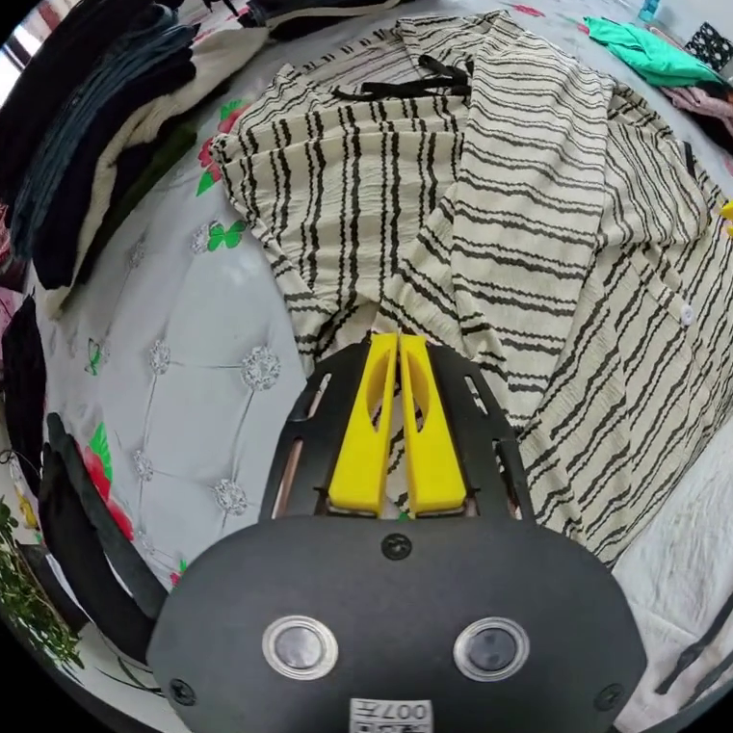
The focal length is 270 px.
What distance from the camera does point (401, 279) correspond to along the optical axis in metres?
0.182

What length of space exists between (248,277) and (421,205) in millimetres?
155

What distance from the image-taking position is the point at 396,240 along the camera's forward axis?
0.602ft

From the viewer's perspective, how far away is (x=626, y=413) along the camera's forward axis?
15.3 centimetres

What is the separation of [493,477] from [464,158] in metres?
0.228

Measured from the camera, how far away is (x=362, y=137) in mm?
171

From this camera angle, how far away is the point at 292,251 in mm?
194

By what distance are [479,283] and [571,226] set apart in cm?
9.9

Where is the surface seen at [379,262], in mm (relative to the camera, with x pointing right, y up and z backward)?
(9, 75, -186)

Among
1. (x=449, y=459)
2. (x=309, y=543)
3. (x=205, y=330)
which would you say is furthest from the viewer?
(x=205, y=330)

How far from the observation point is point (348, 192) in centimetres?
18.2

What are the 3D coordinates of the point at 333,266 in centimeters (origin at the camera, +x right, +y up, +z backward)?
(-2.5, 7.3, -19.1)

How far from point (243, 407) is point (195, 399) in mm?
55

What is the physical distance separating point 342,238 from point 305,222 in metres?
0.034

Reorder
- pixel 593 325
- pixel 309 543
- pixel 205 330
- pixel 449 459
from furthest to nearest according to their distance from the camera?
pixel 205 330, pixel 593 325, pixel 449 459, pixel 309 543

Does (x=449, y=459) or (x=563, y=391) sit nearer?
(x=449, y=459)

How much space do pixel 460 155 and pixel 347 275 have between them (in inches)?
5.59

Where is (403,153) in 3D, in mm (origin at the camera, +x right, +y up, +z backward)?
(25, 168, -173)

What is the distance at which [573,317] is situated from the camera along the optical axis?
165 mm

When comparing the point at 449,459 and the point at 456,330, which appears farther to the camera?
the point at 456,330

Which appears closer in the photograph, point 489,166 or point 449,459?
point 449,459

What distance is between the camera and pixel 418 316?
0.186 metres

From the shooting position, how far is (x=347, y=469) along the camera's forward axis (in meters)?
0.071
